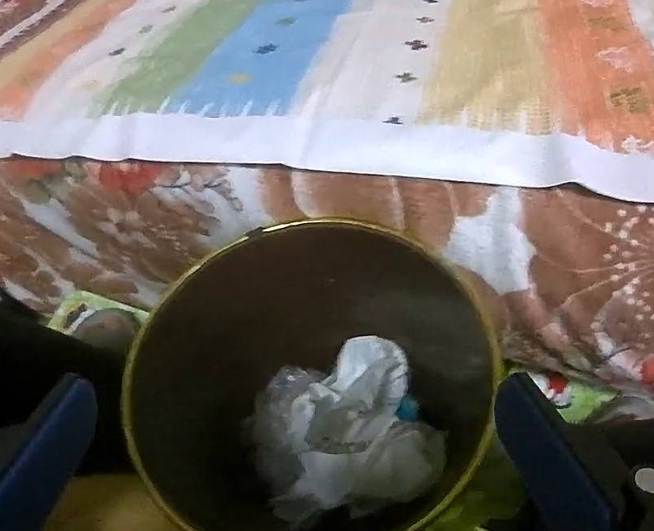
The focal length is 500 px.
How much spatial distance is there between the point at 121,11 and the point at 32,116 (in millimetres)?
252

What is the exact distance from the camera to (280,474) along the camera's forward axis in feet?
1.502

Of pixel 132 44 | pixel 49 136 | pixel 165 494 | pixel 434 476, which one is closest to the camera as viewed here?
pixel 165 494

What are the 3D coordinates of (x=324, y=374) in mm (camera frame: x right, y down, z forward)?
(-2, 107, 482)

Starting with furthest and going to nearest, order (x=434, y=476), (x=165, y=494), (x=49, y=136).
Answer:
(x=49, y=136) → (x=434, y=476) → (x=165, y=494)

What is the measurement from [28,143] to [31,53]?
0.248m

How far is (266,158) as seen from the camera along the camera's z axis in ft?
1.173

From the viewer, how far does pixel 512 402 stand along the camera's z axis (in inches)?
4.05

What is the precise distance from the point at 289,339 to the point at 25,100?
415mm

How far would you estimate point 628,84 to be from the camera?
344 mm

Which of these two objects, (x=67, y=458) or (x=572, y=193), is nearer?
(x=67, y=458)

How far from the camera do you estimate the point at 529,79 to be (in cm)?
35.0

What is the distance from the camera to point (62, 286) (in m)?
0.718

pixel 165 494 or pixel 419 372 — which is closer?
pixel 165 494

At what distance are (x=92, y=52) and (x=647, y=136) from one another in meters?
0.591

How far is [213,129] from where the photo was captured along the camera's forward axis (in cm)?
38.1

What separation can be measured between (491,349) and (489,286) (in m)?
0.069

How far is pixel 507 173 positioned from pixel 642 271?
0.385 ft

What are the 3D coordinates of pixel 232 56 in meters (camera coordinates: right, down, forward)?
(-0.090, -0.202, 0.447)

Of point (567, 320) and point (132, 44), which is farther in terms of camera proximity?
point (132, 44)

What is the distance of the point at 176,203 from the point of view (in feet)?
1.333

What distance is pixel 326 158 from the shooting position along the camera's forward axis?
1.140 feet

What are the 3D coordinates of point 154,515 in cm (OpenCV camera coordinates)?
(-11.6, 17.5, 29.8)
